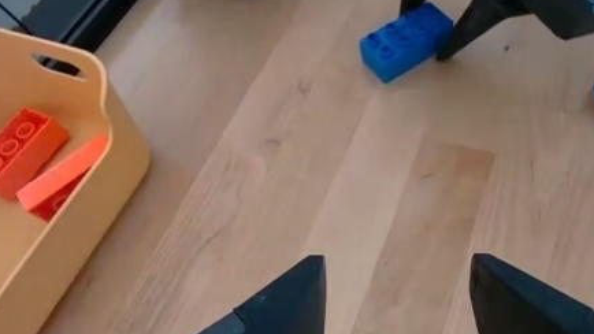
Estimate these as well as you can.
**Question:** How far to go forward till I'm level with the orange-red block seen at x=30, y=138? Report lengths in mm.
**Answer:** 212 mm.

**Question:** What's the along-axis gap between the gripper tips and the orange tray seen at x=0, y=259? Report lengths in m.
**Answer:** 0.166 m.

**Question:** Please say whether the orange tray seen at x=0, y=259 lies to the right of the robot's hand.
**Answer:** No.

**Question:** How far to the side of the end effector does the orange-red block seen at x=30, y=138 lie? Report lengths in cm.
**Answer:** Left 24.5 cm.

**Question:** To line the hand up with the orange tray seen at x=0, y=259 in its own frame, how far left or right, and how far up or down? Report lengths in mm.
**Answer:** Left 251 mm and down 81 mm.

